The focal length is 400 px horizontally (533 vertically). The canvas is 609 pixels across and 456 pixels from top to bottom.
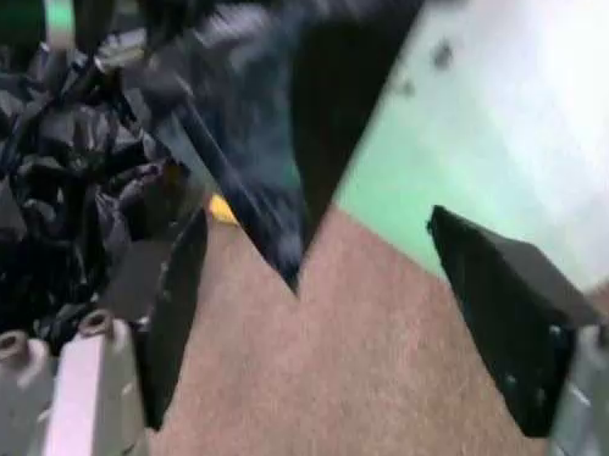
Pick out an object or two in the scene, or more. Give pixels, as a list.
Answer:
- round cream-white trash bin [500,101]

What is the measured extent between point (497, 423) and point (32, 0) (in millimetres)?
376

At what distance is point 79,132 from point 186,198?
264 mm

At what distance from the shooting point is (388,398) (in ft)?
1.25

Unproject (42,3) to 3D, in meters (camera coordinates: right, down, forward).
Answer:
(-0.127, -0.082, 0.181)

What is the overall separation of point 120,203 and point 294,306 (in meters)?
0.30

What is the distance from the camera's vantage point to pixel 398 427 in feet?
1.19

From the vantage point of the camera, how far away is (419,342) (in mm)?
390

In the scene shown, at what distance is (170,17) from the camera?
22.9 centimetres

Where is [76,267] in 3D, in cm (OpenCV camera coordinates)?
(-44.2, 5.8, 73.0)

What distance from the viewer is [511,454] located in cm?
30.9

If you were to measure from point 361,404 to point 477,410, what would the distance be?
10.6 cm

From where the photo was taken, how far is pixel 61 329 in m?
0.69

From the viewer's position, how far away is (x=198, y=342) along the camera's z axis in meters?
0.61

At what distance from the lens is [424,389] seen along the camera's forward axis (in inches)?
14.40
